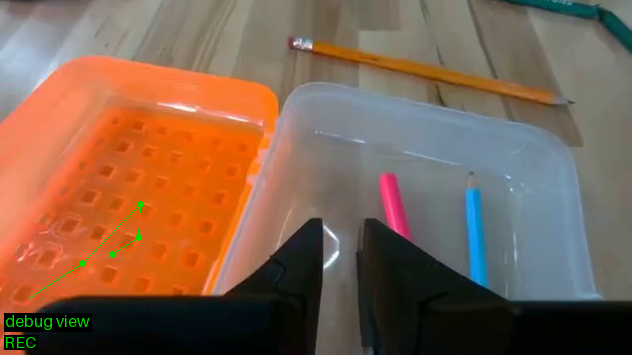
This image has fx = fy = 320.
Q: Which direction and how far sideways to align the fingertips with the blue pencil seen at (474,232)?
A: Estimate: 2.6in right.
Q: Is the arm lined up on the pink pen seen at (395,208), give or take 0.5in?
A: No
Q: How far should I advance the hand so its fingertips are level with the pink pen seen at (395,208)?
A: The pink pen seen at (395,208) is 1.7in ahead.
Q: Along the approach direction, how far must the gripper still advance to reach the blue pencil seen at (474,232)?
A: The blue pencil seen at (474,232) is 1.6in ahead.
